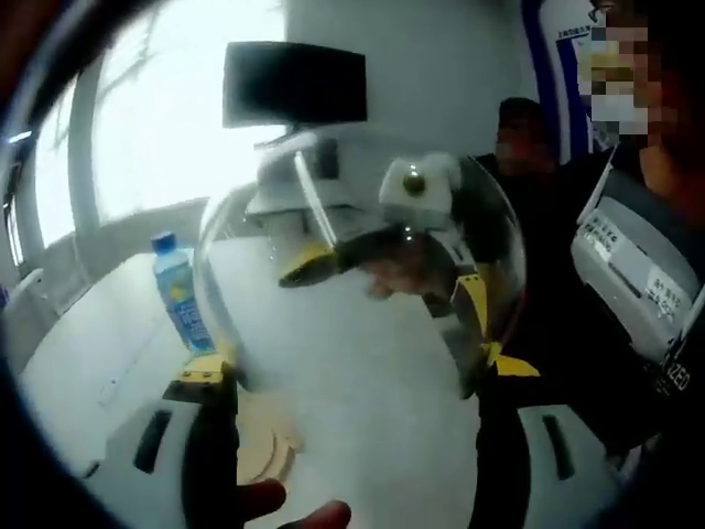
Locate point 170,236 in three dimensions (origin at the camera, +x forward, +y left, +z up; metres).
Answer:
(0.249, 0.265, 0.029)

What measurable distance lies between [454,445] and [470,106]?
149.1 cm

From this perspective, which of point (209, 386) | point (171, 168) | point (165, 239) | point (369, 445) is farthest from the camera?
point (171, 168)

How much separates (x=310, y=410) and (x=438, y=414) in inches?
6.32

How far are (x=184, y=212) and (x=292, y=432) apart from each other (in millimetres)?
1421

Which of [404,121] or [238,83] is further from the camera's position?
[404,121]

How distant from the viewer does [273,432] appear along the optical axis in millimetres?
198

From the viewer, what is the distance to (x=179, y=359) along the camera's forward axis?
11.54 inches

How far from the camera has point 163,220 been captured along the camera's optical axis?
43.87 inches

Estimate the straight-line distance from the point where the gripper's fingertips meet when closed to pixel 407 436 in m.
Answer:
0.184

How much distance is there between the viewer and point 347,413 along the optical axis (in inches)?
9.46

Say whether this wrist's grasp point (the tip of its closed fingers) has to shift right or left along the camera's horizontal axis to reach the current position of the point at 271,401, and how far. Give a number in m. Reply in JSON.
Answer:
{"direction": "left", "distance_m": 0.109}

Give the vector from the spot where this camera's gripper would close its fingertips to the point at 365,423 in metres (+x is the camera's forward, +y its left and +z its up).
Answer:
(0.101, -0.011, -0.148)

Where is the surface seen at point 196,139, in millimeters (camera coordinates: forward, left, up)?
(930, 885, 643)

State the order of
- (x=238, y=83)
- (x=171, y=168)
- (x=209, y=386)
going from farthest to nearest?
(x=171, y=168) → (x=238, y=83) → (x=209, y=386)

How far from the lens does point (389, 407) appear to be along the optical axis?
0.246 metres

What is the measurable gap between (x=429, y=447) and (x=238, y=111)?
1.000 m

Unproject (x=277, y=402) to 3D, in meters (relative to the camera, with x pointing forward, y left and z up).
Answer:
(0.249, 0.106, -0.191)

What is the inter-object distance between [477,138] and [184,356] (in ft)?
5.169

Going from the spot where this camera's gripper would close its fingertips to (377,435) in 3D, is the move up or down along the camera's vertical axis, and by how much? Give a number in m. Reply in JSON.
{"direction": "down", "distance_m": 0.155}

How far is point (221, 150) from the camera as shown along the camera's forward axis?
3.296 ft

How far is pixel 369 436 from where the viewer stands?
208 mm

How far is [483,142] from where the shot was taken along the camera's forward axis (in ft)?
3.738

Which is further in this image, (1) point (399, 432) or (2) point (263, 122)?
(2) point (263, 122)

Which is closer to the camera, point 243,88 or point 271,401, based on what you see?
point 271,401

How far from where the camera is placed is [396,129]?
103.2 centimetres

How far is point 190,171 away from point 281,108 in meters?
0.704
